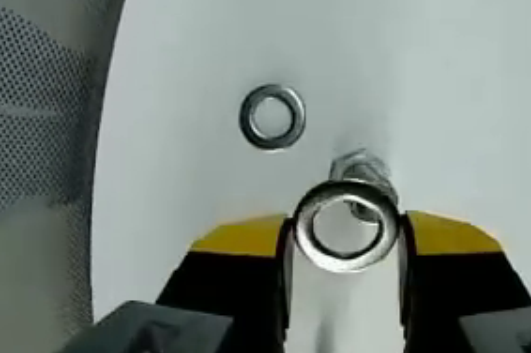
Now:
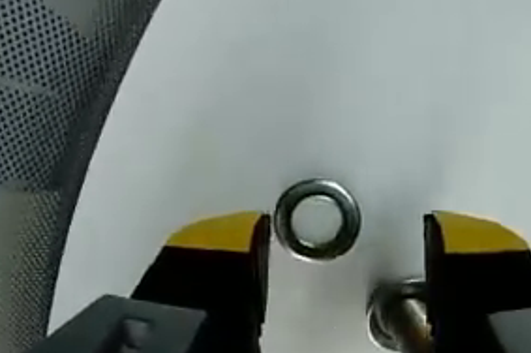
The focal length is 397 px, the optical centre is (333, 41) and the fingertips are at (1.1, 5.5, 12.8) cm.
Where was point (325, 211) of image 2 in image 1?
[278, 108]
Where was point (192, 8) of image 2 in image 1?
[151, 9]
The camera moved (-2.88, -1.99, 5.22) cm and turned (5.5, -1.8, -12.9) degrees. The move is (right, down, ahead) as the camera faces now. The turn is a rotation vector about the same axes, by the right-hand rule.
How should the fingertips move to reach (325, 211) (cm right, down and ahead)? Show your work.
In image 1: (278, 108)
Lens distortion: too large to triangulate
Estimated depth: about 15.8 cm
Right of the camera: about -0.4 cm
Down from the camera: about 7.2 cm
Offset = (right, down, depth) - fingertips = (-0.4, 7.2, 15.8) - (1.1, 5.5, 12.8) = (-1.5, 1.7, 3.0) cm
Between the fingers? no
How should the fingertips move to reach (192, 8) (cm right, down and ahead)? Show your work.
In image 1: (151, 9)
Lens distortion: too large to triangulate
Estimated depth: about 18.0 cm
Right of the camera: about -6.7 cm
Down from the camera: about -1.6 cm
Offset = (right, down, depth) - fingertips = (-6.7, -1.6, 18.0) - (1.1, 5.5, 12.8) = (-7.8, -7.1, 5.2) cm
Between the fingers? no
